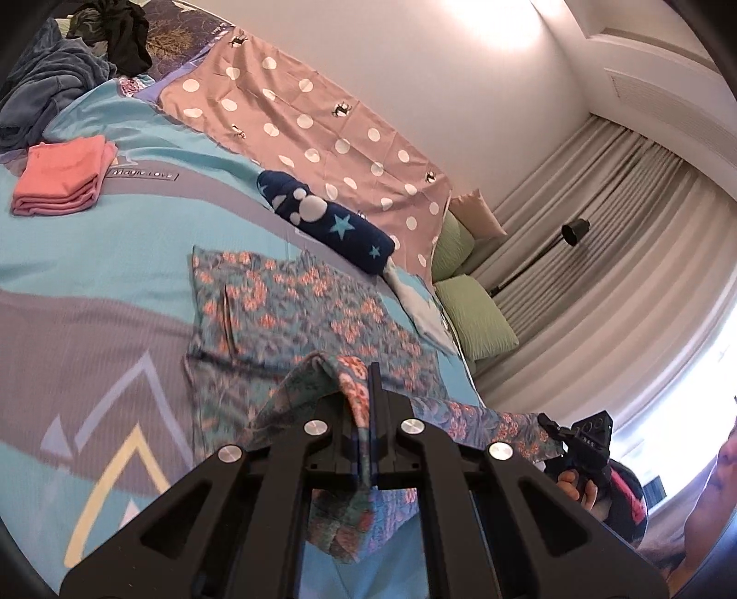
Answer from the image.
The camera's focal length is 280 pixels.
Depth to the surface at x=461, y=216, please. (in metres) Depth: 1.587 m.
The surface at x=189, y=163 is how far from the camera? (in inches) 20.0 in or so.
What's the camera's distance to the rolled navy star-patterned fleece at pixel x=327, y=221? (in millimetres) 606 mm, roughly.
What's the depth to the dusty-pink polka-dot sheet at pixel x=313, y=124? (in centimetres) 100.9 cm from the camera.
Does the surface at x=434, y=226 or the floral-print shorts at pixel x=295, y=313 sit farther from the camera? The surface at x=434, y=226 is further away.
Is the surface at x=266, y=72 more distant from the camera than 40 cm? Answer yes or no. Yes.
